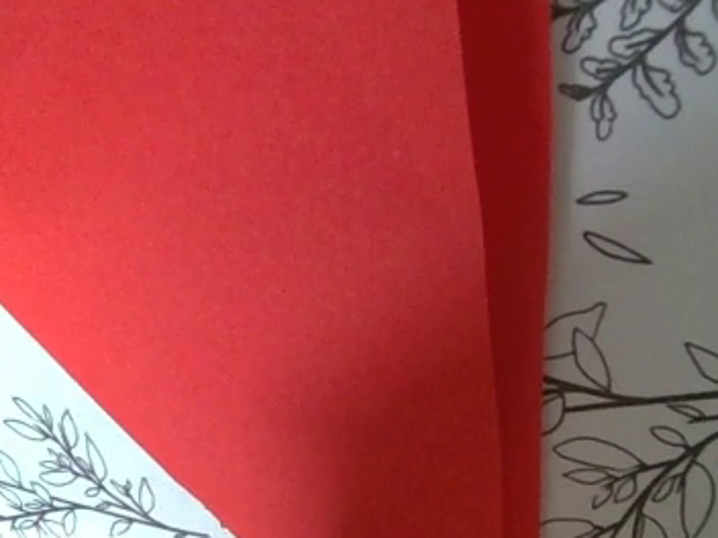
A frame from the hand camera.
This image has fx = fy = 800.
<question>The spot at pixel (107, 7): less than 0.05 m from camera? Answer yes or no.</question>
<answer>no</answer>
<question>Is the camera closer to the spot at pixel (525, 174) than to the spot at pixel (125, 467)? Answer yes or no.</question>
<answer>yes</answer>
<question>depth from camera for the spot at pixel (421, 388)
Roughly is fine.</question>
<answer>0.08 m</answer>
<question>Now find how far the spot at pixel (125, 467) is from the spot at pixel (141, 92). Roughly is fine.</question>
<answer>0.05 m</answer>
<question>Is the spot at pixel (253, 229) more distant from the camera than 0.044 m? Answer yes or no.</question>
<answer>yes</answer>
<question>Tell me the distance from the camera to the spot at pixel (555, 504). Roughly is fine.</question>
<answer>0.08 m</answer>
